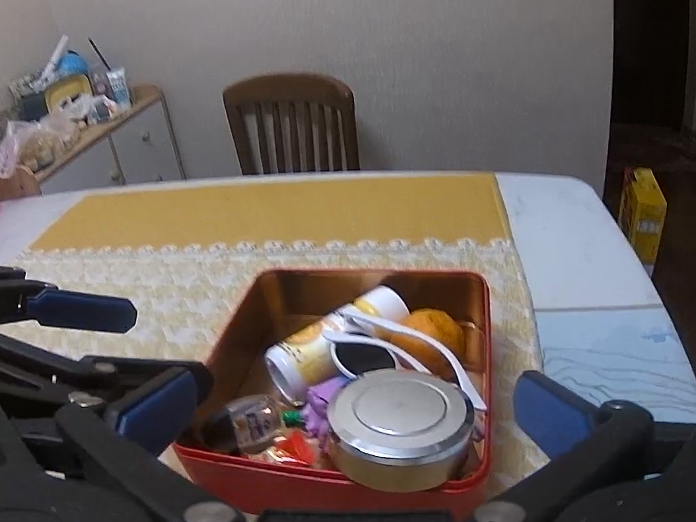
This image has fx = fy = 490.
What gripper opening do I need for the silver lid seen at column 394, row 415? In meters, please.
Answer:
Looks like 0.072 meters.
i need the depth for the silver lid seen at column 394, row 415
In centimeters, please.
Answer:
I'd estimate 23.3 centimeters.
